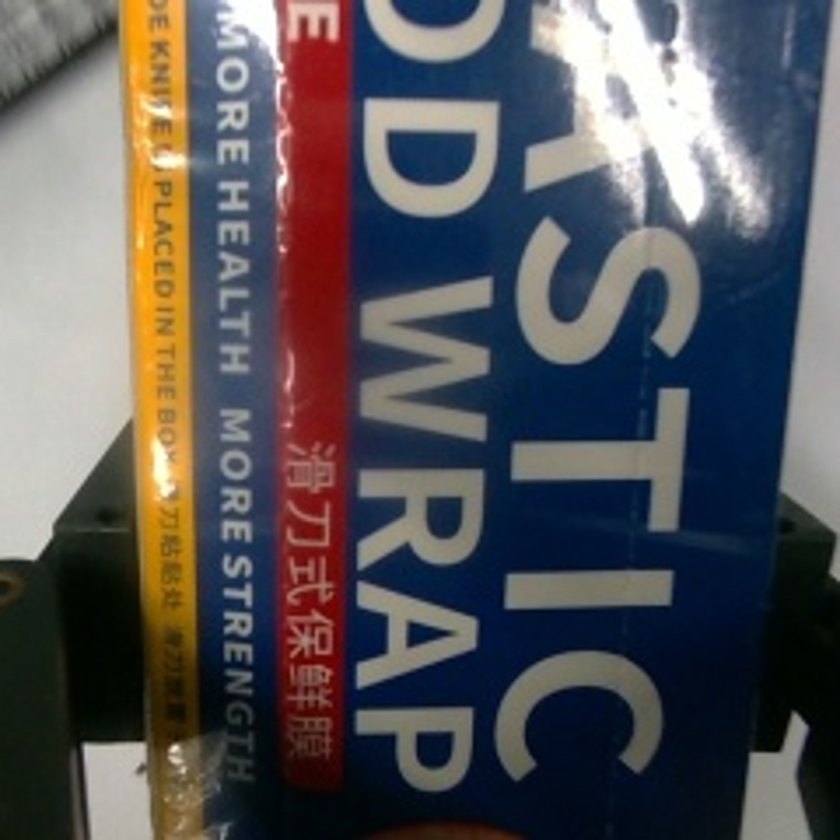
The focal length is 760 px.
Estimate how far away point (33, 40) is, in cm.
23.2
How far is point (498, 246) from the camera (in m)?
0.053
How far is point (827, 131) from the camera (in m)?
0.209
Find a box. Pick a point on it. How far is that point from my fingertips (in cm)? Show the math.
Where the fingertips would meet: pixel (388, 463), depth ≈ 11.2 cm
Box: pixel (470, 194), depth ≈ 5.2 cm
Ahead = object depth - fingertip depth = 5.2 - 11.2 = -6.0 cm
Right of the fingertips ≈ 0.1 cm
Down from the fingertips ≈ -2.2 cm
Total distance = sqrt(ahead^2 + right^2 + down^2) = sqrt((-6.0)^2 + 0.1^2 + (-2.2)^2) = 6.4 cm
